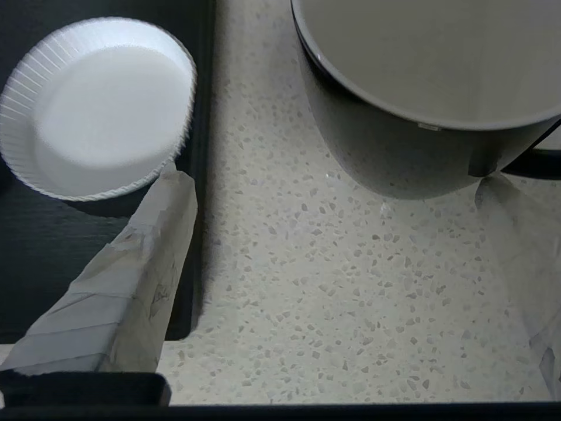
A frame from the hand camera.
what depth is the point at (412,356) at
Answer in cm. Round it.
~14 centimetres

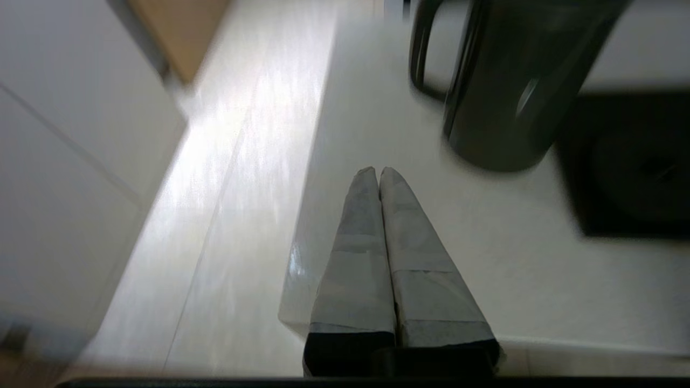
what depth is the kettle @ (512,81) at
Answer in cm. Round it.
~35 centimetres

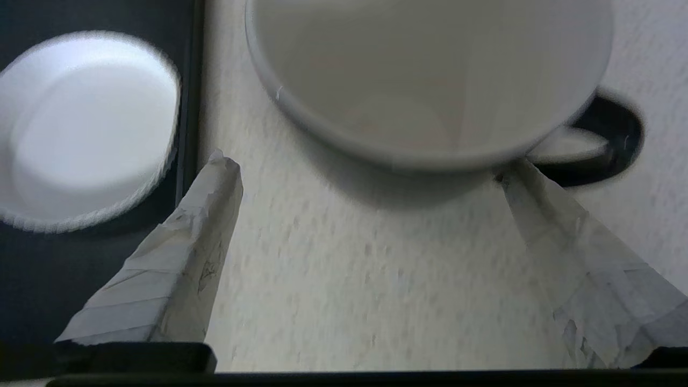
what depth is the point at (253,201) at
Answer in cm. Round it.
~15 centimetres

